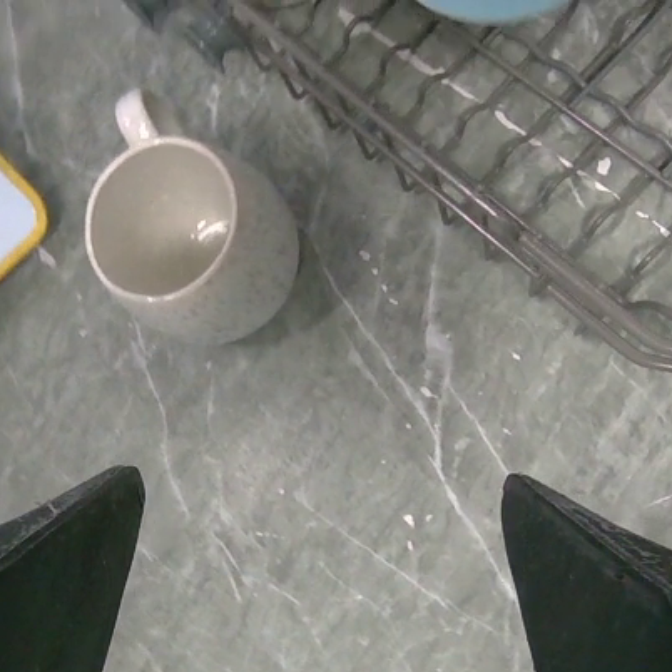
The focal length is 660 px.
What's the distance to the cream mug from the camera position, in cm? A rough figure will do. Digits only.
38
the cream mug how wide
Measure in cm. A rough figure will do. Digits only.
10
